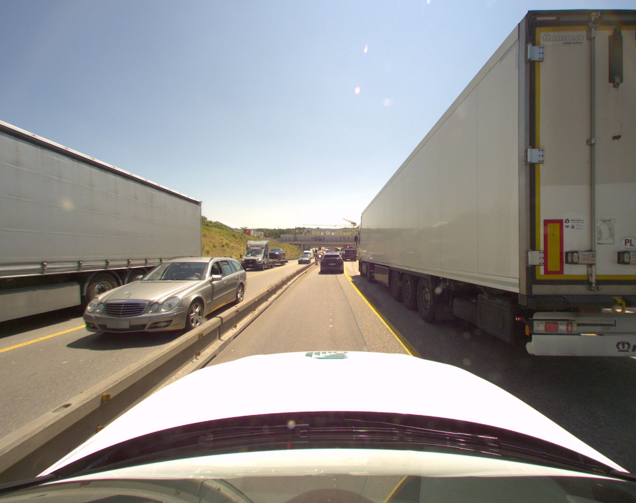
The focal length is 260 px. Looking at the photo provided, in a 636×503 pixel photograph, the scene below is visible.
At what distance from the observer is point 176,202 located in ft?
35.2

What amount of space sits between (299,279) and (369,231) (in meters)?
5.32

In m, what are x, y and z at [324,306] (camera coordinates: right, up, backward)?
(0.20, -1.57, -7.59)

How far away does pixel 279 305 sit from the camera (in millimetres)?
7667

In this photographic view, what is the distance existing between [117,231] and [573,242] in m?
9.69

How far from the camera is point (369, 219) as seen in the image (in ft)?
42.9

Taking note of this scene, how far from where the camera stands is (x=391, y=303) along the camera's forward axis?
792 centimetres

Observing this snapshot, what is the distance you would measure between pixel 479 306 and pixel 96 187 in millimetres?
9174

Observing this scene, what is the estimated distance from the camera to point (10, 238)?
5087 mm

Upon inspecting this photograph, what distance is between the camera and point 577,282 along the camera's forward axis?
7.33 feet

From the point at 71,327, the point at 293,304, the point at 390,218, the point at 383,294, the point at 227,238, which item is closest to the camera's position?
the point at 71,327

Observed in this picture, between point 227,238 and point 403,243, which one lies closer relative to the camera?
point 403,243

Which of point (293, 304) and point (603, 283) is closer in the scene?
point (603, 283)

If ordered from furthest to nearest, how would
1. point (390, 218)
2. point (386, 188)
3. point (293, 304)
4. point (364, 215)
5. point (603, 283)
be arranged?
point (364, 215) > point (386, 188) > point (390, 218) > point (293, 304) > point (603, 283)

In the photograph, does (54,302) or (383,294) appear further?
(383,294)

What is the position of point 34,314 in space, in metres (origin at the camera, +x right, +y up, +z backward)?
(-5.77, -1.27, -5.46)

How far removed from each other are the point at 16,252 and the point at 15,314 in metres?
1.19

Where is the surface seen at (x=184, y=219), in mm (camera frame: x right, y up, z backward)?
(-5653, 1338, -11280)

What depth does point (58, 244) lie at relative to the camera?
596 cm

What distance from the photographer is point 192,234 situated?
12007 mm

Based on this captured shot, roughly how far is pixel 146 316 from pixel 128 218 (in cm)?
439

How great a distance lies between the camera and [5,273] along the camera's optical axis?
5.00 metres

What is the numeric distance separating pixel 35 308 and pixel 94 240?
191cm
